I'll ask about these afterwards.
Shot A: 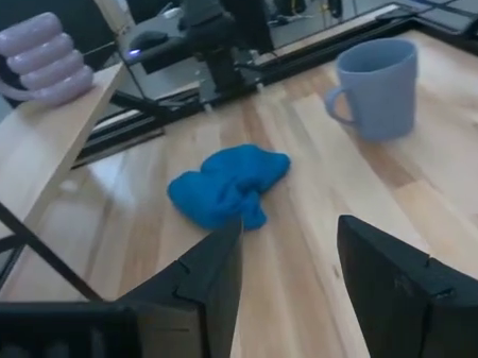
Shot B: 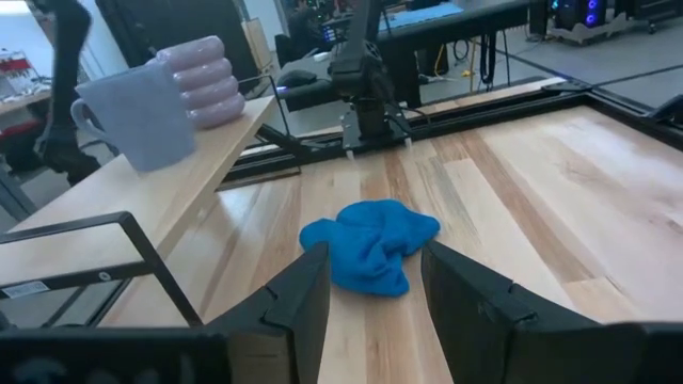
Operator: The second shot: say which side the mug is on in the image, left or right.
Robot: Left
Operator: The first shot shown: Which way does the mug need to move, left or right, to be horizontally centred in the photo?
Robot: Left
